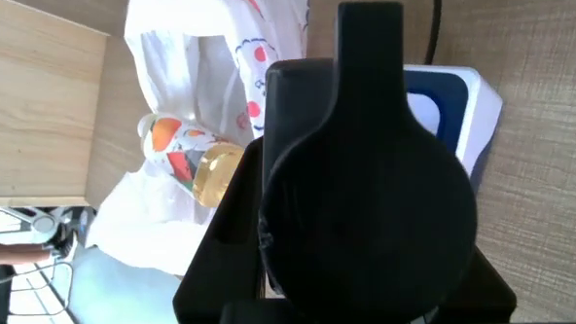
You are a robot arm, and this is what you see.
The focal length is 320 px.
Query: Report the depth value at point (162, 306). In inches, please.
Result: 68.8
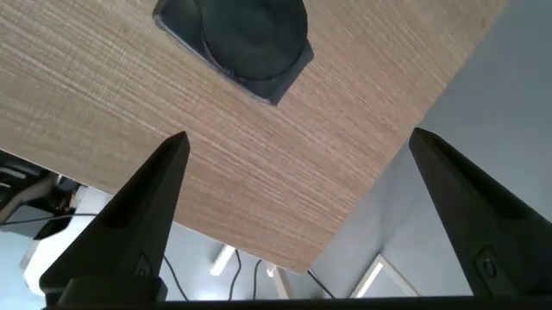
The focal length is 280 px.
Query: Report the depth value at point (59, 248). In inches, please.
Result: 27.6
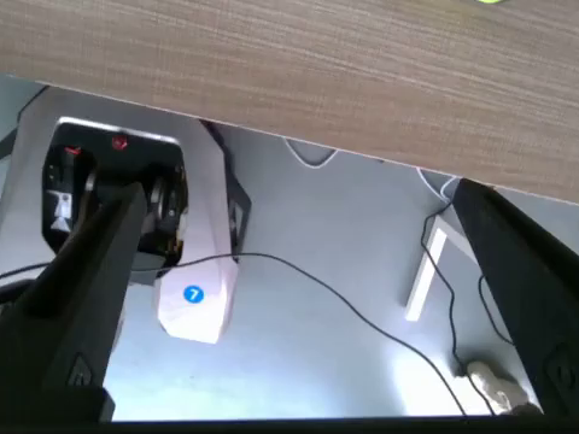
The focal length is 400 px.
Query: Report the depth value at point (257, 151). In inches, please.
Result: 40.7
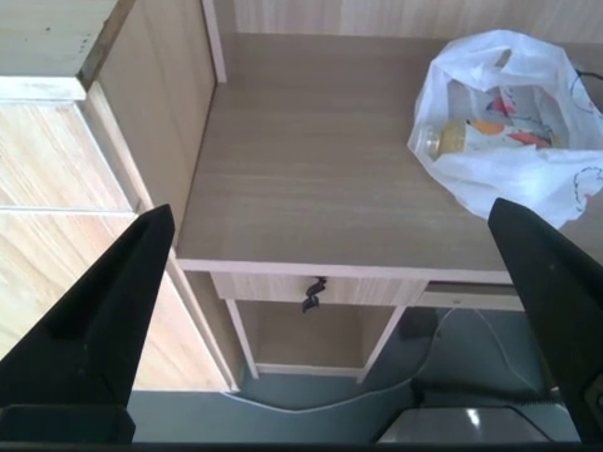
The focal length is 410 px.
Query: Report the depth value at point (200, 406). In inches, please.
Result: 41.1
